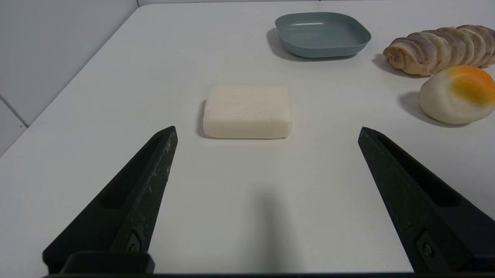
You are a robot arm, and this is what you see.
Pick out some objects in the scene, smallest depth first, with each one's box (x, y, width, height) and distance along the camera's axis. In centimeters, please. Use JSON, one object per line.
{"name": "white and orange bun", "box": [420, 66, 75, 58], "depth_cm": 23.8}
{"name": "white rectangular block", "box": [203, 86, 89, 53], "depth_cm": 23.9}
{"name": "brown twisted bread", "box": [383, 25, 112, 51], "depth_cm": 29.9}
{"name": "gray plastic tray", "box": [275, 12, 96, 46], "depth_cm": 40.9}

